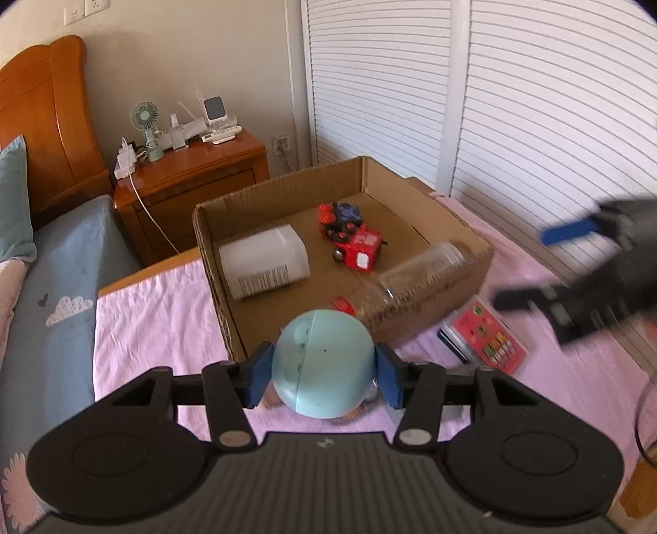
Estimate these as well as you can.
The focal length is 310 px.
Operator: I'd like the distance from the camera to the cardboard box at (459,283).
[A] 255 mm [B] 137 mm
Robot: [A] 255 mm
Operator: Depth to the white container at (265,263), please.
[A] 288 mm [B] 153 mm
Robot: [A] 288 mm
Operator: Which is the closer of the two, the pale blue ball at (324,353) or the wooden nightstand at (197,173)?
[A] the pale blue ball [B] the wooden nightstand
Robot: [A] the pale blue ball
Operator: If I drew a straight line from point (380,123) to the cardboard box at (459,283), how long would it be?
[A] 1367 mm [B] 753 mm
Robot: [B] 753 mm
Operator: Distance from point (478,122) to the white container at (265,263)?
[A] 530 mm [B] 764 mm [C] 368 mm [D] 255 mm
Robot: [A] 530 mm
Operator: camera to point (375,265) distance pls
[A] 335 mm [B] 563 mm
Robot: [A] 335 mm
